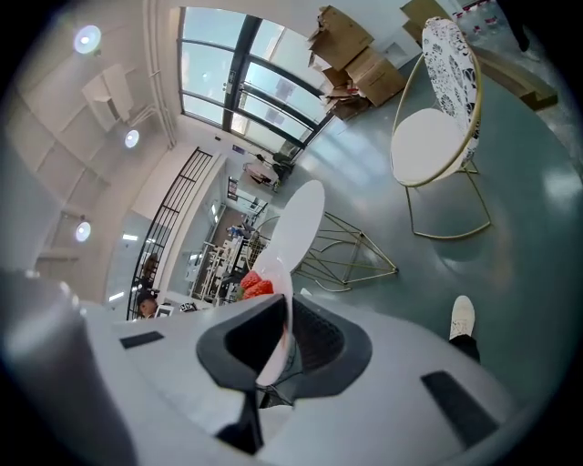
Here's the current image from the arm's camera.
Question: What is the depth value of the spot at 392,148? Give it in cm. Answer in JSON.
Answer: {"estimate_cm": 51}

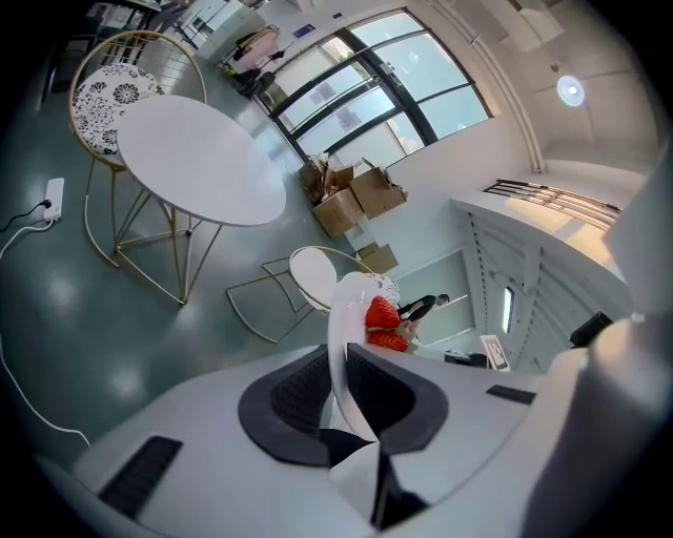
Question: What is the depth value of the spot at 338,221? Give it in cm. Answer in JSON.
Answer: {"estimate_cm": 244}

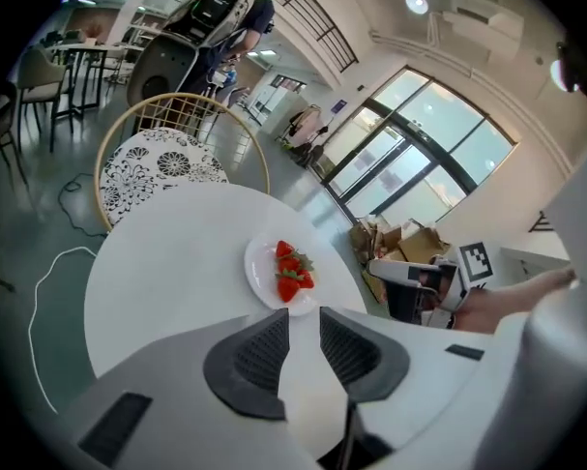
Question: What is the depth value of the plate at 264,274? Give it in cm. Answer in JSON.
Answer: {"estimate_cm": 24}

